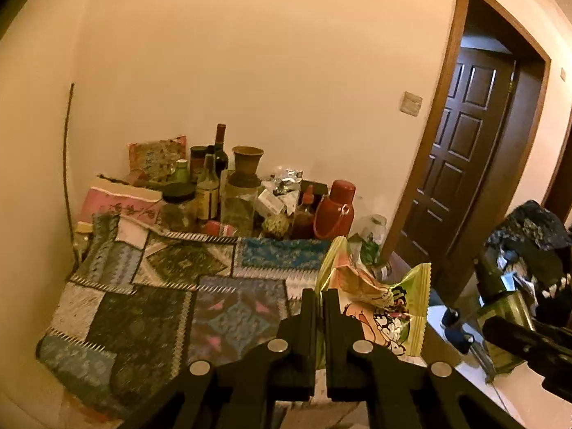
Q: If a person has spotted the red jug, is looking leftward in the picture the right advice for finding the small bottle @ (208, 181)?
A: yes
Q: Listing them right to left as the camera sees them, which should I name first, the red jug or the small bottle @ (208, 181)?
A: the red jug
